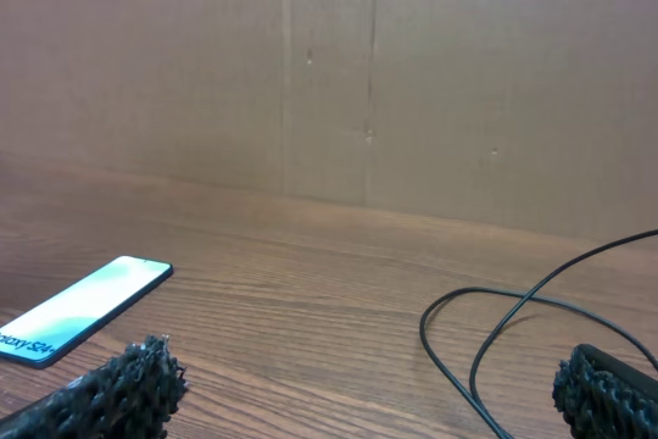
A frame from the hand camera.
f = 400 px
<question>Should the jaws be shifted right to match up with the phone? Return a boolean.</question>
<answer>false</answer>
